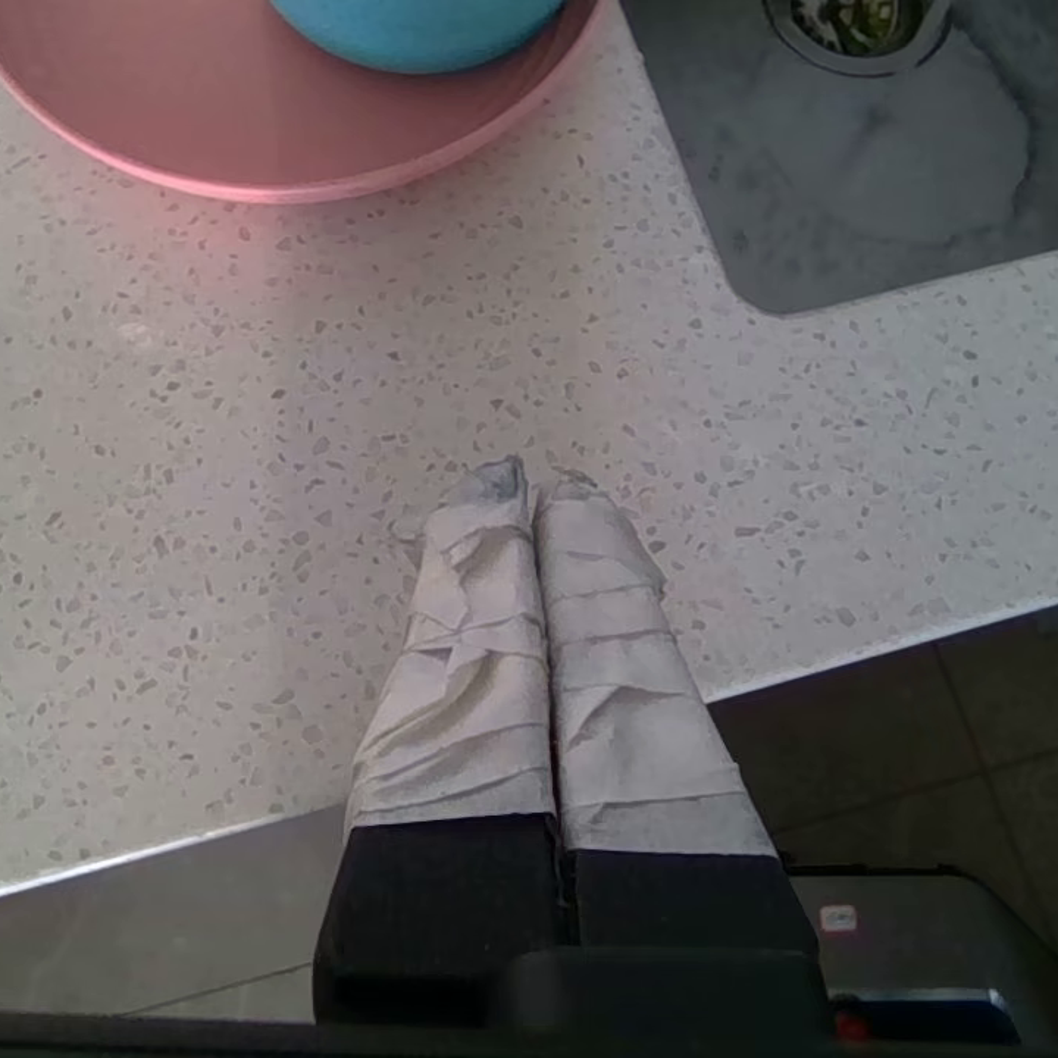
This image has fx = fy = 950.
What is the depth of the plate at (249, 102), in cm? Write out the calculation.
Physical span ≈ 14.9 cm
Endpoints: (18, 102), (544, 102)
Apparent span = 544 − 18 = 526 px
Distance = focal length × physical span / apparent span = 950 × 14.9 / 526 = 26.9 cm
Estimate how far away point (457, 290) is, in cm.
28.3
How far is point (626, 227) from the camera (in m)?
0.287
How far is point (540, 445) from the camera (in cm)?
26.8
